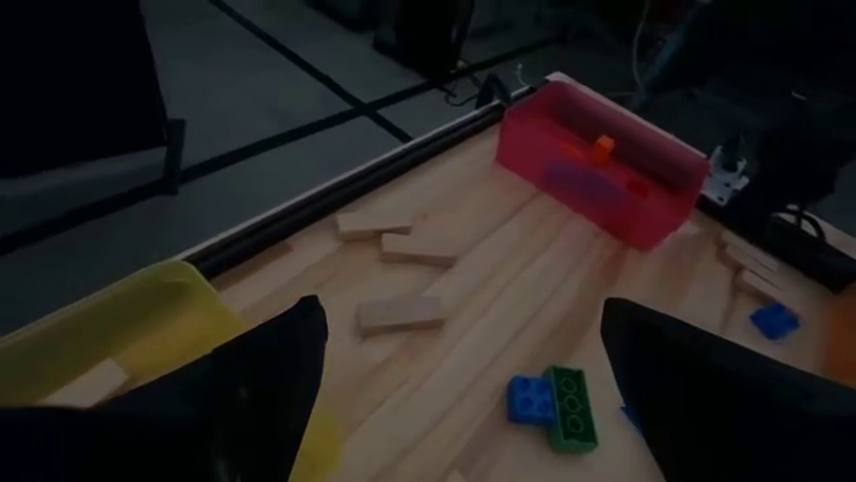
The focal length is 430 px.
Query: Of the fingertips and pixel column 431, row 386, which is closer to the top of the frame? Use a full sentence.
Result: The fingertips are closer to the top edge than pixel column 431, row 386.
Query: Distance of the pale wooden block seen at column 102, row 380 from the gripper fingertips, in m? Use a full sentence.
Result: The separation between the fingertips and the pale wooden block seen at column 102, row 380 measures 0.298 m.
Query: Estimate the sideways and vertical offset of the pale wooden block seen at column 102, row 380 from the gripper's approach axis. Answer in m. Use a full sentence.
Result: The sideways and vertical offset from the gripper's axis to the pale wooden block seen at column 102, row 380 is 0.230 m to the left and 0.128 m down.
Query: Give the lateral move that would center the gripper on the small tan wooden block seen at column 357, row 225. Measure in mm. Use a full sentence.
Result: In the left-right direction, the small tan wooden block seen at column 357, row 225 is displaced from the claw by 85 mm to the left.
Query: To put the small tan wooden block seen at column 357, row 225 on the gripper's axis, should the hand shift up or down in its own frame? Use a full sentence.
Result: In the gripper frame, the vertical direction toward the small tan wooden block seen at column 357, row 225 is down.
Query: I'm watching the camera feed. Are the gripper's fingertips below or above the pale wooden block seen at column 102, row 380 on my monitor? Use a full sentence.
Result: In the picture, the gripper's fingertips are above the pale wooden block seen at column 102, row 380.
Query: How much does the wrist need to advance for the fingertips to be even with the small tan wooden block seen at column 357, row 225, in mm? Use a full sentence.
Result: For the fingertips to be even with the small tan wooden block seen at column 357, row 225, the arm must advance 323 mm.
